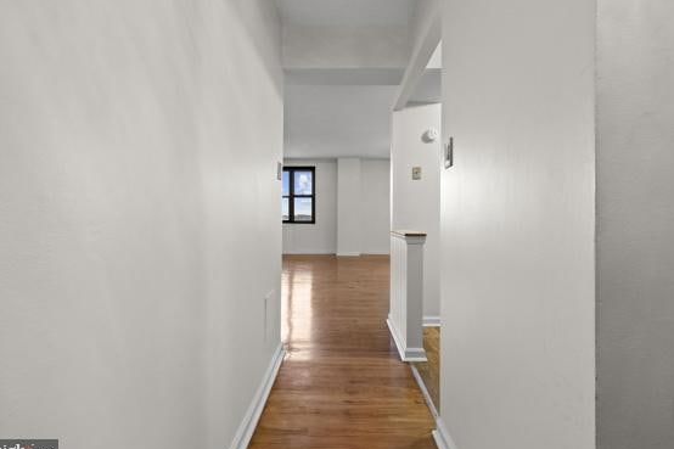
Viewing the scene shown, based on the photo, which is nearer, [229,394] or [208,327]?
[208,327]

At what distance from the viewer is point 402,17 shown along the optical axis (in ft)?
9.41

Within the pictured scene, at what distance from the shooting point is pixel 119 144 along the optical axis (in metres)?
0.83

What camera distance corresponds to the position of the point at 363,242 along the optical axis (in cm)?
1091

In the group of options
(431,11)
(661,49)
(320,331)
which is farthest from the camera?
(320,331)

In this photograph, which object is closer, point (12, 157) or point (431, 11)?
point (12, 157)

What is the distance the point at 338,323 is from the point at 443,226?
2.36 m

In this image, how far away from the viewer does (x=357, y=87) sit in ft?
14.6

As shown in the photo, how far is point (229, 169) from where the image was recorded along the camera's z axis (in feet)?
5.35

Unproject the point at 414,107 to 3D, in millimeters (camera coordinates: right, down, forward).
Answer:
(782, -1180, 3920)

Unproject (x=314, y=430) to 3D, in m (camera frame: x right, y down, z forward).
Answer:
(-0.11, 1.06, 2.02)

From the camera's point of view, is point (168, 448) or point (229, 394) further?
point (229, 394)

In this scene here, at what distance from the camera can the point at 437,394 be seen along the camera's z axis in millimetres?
2389

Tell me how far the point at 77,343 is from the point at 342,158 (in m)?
9.87

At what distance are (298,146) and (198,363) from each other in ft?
24.9

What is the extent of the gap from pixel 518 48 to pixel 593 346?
758 millimetres

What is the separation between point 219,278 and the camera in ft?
4.93

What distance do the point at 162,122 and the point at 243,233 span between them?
2.98ft

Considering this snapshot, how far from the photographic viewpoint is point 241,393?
6.05ft

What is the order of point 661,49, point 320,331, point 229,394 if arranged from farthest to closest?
point 320,331 → point 229,394 → point 661,49

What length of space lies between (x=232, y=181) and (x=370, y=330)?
249cm

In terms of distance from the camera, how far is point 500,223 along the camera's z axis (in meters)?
1.16

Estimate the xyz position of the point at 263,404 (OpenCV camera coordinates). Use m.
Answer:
(-0.42, 1.03, 2.25)
